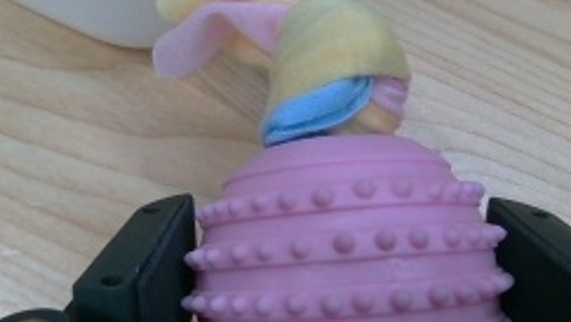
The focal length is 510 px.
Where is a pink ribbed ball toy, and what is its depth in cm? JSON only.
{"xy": [341, 302], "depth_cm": 7.1}
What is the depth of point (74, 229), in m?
0.146
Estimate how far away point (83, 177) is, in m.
0.150
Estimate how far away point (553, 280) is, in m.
0.079
